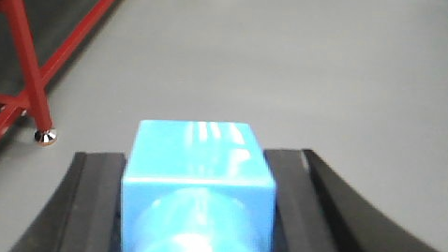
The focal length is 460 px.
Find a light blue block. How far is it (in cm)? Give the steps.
Location: (199, 185)
Endpoints: (121, 209), (273, 210)
Span in pixels = √((273 − 121)² + (210 − 209)²) = 152 px
Physical span ≈ 3.0 cm
Depth = focal length × physical span ÷ span in pixels = 460 × 3.0 ÷ 152 = 9.1 cm
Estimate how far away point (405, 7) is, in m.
2.357
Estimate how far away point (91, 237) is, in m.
0.085
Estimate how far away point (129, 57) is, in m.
2.018
